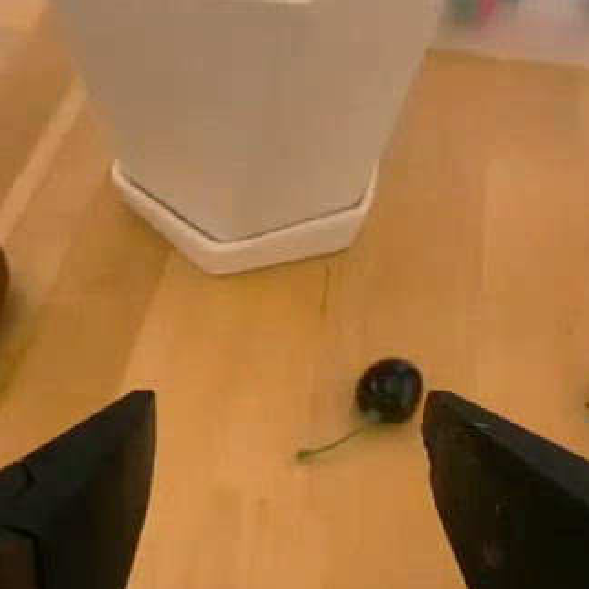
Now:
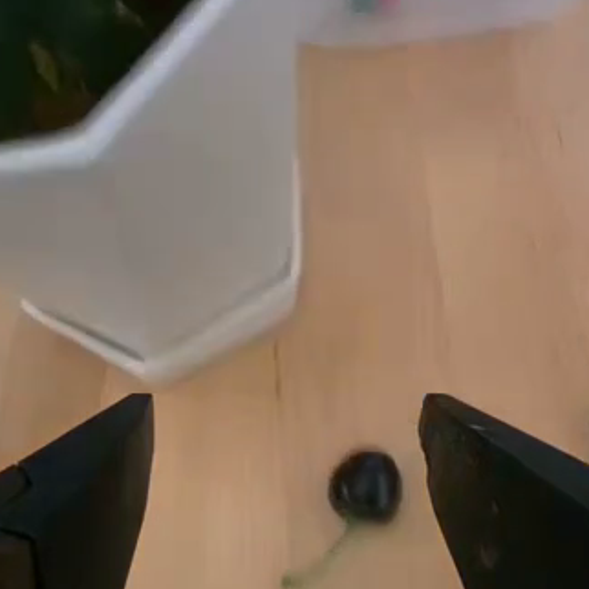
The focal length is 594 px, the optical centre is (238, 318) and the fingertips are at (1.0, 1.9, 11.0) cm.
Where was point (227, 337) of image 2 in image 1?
[291, 246]
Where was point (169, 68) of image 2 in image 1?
out of view
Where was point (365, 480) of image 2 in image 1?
[393, 380]
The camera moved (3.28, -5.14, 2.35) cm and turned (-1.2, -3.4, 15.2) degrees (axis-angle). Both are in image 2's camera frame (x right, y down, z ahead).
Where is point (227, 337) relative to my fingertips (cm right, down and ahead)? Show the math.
Same point in image 1: (291, 246)
Lens distortion: small
Corrected for the turn = (291, 246) rotated by (1.2, 3.4, -15.2) degrees = (304, 217)
Shift in y = 217 - 337 = -120 px
Pixels from centre = 217 - 318 = -101 px
Depth = (focal length * move down - pixels from centre * move ahead) / shift = (594 * (-5.14) - (-101) * 2.35) / (-120) = (-3053.16 - (-237.35)) / (-120) = -2815.81 / (-120) = 23.5 cm
Right of the camera = (x - centre x) * depth / focal length = (227 - 238) * 23.5 / 594 = -0.4 cm
Down from the camera = (y - centre y) * depth / focal length = (337 - 318) * 23.5 / 594 = 0.8 cm
From the fingertips = (right, down, depth) - fingertips = (-0.4, 0.8, 23.5) - (1.0, 1.9, 11.0) = (-1.4, -1.1, 12.5) cm
Is that point where the fingertips would close? no
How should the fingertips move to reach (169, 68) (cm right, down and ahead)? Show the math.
Same point in image 1: out of view, so can't triangulate
Estimated depth: about 12.5 cm
Right of the camera = (x - centre x) * depth / focal length = (169 - 238) * 12.5 / 594 = -1.5 cm
Down from the camera = (y - centre y) * depth / focal length = (68 - 318) * 12.5 / 594 = -5.3 cm
From the fingertips = (right, down, depth) - fingertips = (-1.5, -5.3, 12.5) - (1.0, 1.9, 11.0) = (-2.5, -7.2, 1.5) cm
Is that point where the fingertips would close? no
